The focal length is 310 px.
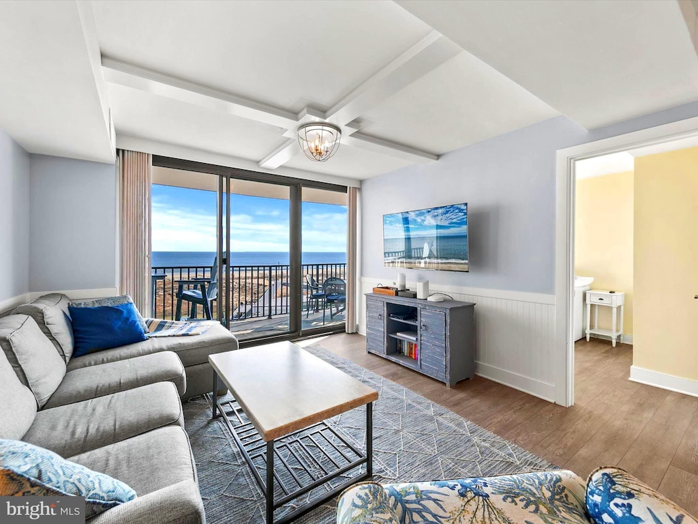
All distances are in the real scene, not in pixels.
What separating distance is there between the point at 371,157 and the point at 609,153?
2.21 m

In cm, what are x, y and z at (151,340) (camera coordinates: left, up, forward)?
(169, -67, 265)

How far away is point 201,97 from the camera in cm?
210

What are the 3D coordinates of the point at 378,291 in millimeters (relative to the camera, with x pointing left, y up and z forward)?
(-377, -377, 3930)

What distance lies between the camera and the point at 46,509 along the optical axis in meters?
0.73

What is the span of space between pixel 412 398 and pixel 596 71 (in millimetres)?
2545

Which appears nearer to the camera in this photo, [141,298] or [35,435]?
[35,435]

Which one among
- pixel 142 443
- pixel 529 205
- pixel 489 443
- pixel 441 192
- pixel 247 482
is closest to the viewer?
pixel 142 443

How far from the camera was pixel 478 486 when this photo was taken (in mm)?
983

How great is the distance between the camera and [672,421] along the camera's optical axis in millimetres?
2266

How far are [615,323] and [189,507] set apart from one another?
510cm

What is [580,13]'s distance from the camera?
123 cm

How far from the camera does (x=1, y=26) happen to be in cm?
120

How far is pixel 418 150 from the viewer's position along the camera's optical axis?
3.46 m

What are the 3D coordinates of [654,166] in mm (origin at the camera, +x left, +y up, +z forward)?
(-2961, 921, 2992)

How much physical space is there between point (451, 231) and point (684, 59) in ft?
6.31

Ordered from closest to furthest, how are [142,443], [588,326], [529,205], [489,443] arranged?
1. [142,443]
2. [489,443]
3. [529,205]
4. [588,326]

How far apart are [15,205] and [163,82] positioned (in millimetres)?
1688

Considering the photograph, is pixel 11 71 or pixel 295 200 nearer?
pixel 11 71

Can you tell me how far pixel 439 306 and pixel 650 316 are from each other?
79.8 inches

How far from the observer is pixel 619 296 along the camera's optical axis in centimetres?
411

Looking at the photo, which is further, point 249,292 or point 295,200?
point 249,292

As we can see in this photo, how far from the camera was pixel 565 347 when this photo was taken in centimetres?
255
